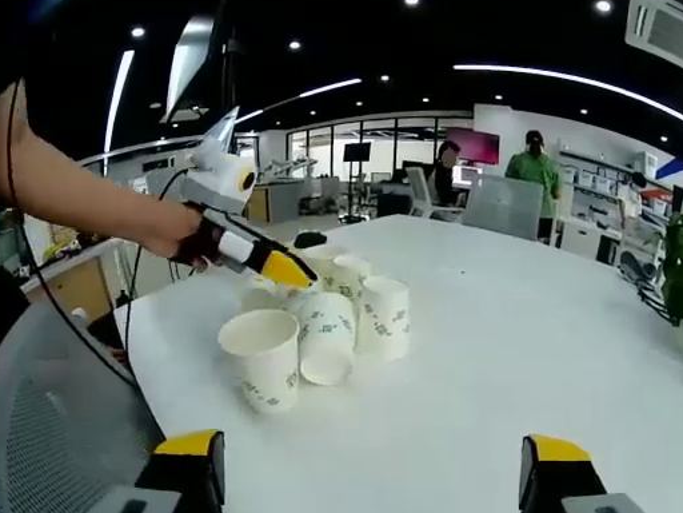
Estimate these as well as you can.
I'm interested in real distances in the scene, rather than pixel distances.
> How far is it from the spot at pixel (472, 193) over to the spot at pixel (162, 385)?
It's about 5.7 ft.
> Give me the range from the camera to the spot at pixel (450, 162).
Roughly 7.2 ft from the viewpoint.
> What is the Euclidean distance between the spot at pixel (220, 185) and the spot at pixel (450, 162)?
roughly 7.6 ft
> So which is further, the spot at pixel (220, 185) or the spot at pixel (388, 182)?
That's the spot at pixel (388, 182).
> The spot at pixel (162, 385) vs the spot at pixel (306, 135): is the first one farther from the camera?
nope
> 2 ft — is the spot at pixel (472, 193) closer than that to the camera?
nope
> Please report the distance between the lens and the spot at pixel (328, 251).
Approximately 1.5 ft.
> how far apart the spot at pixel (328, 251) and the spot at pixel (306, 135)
Roughly 18.6 ft in a straight line.
